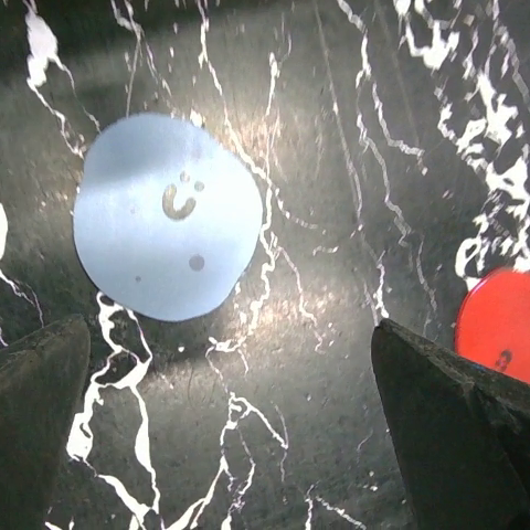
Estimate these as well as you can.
[request] How far would the fingers have to move in a straight line to touch the blue-grey coaster @ (168, 199)? Reply in plain English.
[reply] My estimate: 8.1 cm.
[request] Operator question: is the red coaster @ (516, 334) on the right of the gripper?
[reply] yes
[request] How far forward is the red coaster @ (516, 334), measured from the fingertips along where the gripper points? Reply in plain English.
[reply] The red coaster @ (516, 334) is 6.3 cm ahead.
